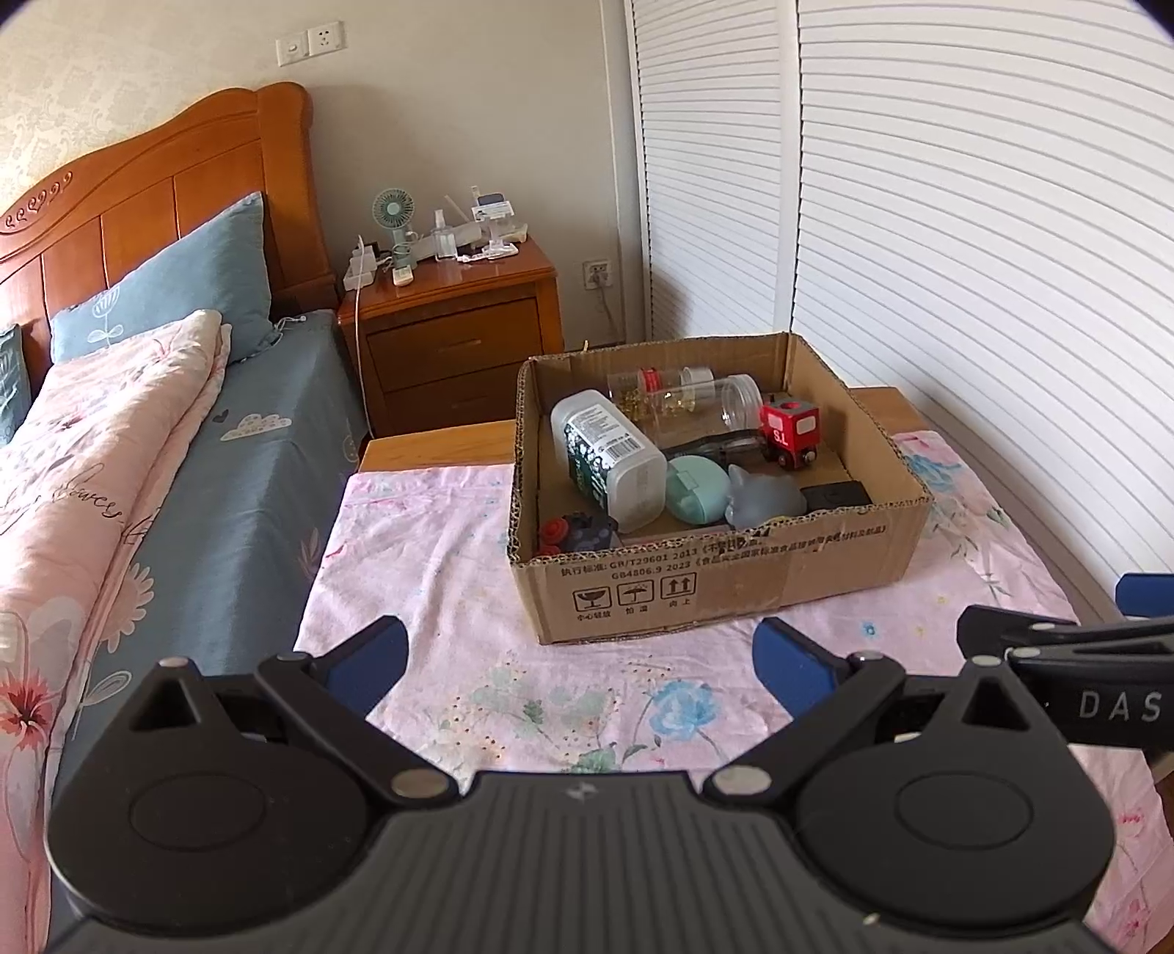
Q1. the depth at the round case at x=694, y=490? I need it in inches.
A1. Roughly 14.3 in

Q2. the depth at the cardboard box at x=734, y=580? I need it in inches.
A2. Roughly 11.8 in

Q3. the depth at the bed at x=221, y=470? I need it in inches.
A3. Roughly 26.9 in

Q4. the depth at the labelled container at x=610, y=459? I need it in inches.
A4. Roughly 13.2 in

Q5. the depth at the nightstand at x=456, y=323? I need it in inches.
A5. Roughly 44.1 in

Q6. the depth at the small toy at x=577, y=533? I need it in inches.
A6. Roughly 13.1 in

